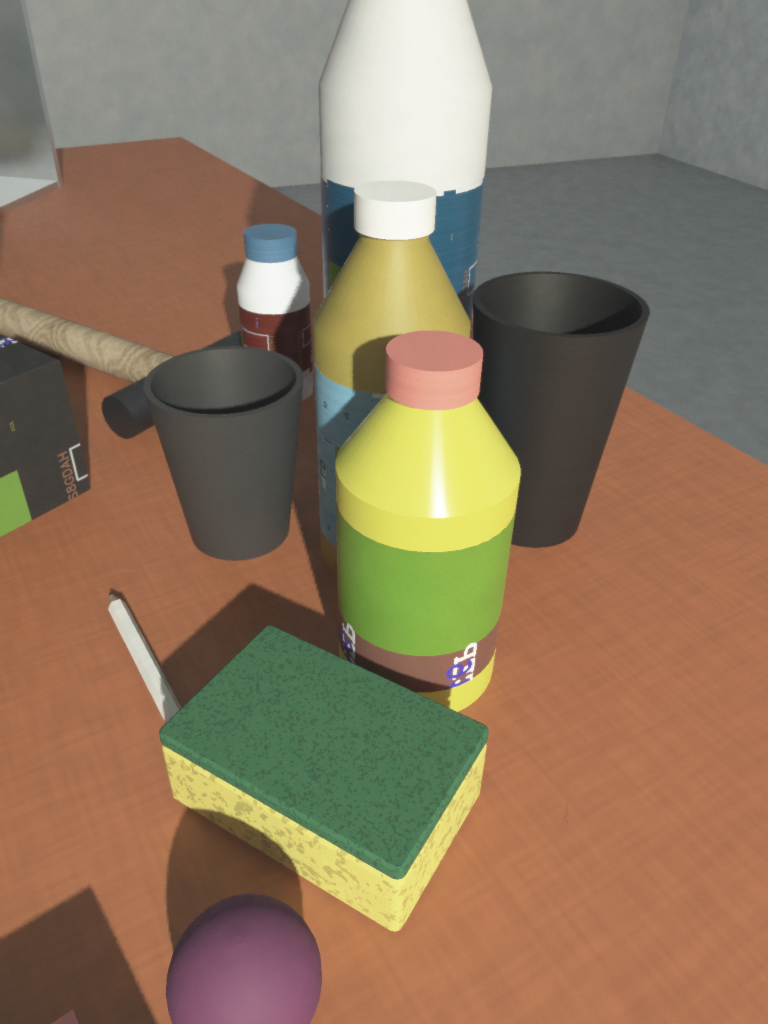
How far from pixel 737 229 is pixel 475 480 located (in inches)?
141.81

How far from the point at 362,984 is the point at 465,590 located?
120 mm

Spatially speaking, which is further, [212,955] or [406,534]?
[406,534]

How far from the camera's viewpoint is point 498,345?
1.082 ft

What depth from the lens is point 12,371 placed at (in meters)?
0.366

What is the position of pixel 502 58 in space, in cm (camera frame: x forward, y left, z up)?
(383.6, -56.7, 216.9)

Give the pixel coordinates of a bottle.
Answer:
(425, 524)

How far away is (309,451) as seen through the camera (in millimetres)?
456

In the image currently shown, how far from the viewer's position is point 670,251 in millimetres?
3089

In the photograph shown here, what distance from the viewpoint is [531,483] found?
0.363 m

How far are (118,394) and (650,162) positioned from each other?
14.840 feet

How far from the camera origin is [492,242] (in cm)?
313.7

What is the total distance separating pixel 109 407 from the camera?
0.456m

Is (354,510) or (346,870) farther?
(354,510)

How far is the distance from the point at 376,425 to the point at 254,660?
0.092 metres

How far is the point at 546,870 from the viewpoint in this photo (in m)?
0.255

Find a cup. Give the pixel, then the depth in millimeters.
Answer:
(233,450), 332 millimeters

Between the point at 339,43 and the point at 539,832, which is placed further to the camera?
the point at 339,43

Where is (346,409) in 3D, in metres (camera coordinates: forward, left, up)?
(0.315, 0.015, 0.040)
